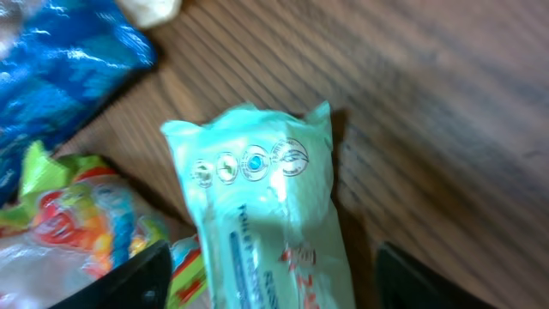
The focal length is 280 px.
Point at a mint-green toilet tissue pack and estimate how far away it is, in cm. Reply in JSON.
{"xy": [252, 159], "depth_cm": 11.2}
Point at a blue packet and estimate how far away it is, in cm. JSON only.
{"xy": [81, 51], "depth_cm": 14.3}
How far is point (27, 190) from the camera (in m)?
0.165
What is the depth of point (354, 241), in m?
0.133
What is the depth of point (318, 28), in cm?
13.2
